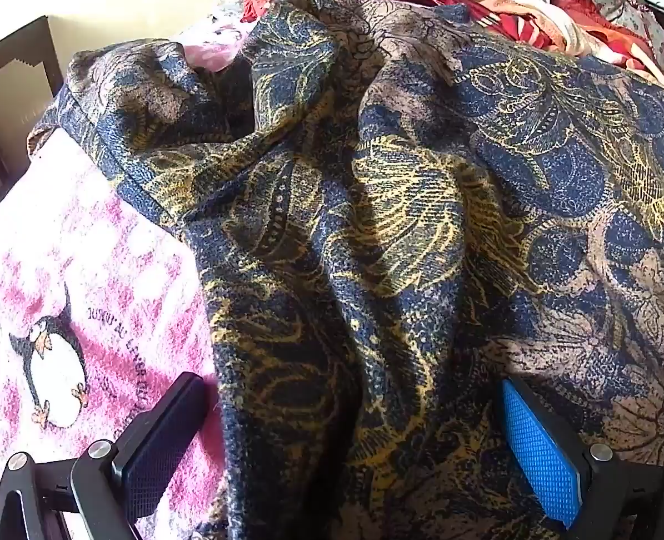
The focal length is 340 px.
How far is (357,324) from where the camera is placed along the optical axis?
9.0 cm

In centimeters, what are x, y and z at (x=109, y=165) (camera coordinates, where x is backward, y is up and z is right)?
(-12.5, 4.8, -10.0)

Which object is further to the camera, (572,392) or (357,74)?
(357,74)

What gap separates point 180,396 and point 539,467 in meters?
0.10

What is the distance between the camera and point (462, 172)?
124mm

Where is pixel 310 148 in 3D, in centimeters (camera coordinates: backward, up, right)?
(-13.7, 5.1, -0.9)

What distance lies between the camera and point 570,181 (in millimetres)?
143

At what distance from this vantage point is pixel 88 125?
143 mm

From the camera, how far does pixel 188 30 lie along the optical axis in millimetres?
621

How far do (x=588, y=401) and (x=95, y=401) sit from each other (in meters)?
0.17

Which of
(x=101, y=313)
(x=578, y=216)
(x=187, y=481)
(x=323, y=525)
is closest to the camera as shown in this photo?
(x=323, y=525)

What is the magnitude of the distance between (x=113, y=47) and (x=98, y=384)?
0.26 m

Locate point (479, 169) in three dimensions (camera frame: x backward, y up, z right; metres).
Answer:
(-0.129, 0.043, 0.061)

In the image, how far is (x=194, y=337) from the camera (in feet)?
0.36

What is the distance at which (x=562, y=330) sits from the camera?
10.2 centimetres

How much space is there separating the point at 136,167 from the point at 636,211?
0.790 ft

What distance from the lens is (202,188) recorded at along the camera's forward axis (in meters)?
0.12

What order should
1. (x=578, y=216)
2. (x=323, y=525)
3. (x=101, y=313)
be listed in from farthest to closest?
(x=578, y=216), (x=101, y=313), (x=323, y=525)

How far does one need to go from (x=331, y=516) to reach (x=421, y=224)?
92 millimetres

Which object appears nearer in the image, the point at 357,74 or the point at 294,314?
the point at 294,314

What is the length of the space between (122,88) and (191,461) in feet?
0.56

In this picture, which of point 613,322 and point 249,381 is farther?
point 613,322

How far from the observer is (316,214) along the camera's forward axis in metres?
0.12
